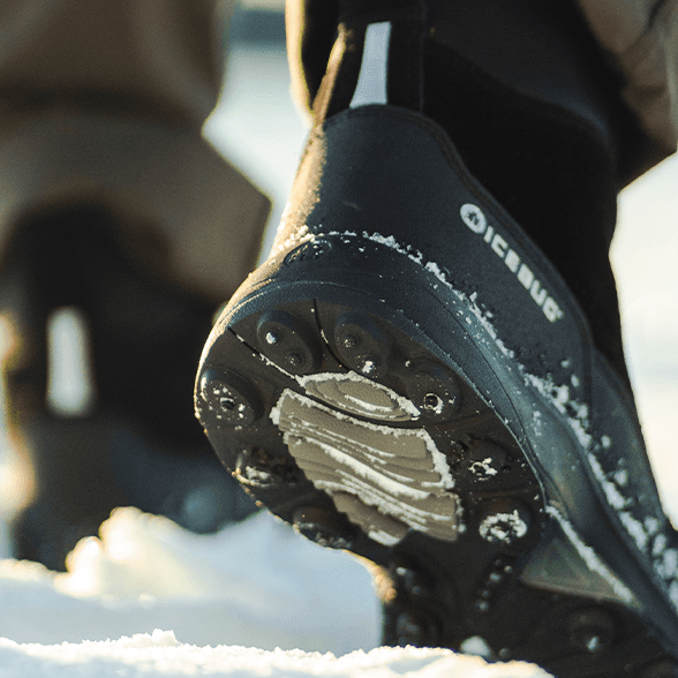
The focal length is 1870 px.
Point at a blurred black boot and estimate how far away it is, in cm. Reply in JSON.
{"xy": [102, 388], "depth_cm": 96.9}
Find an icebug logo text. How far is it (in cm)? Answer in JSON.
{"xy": [511, 260], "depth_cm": 65.1}
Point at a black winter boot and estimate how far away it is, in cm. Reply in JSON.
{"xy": [462, 325], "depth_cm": 61.7}
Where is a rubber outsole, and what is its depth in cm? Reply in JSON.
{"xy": [427, 487], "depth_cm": 63.6}
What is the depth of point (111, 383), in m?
0.97
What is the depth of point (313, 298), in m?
0.60
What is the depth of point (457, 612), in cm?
67.1
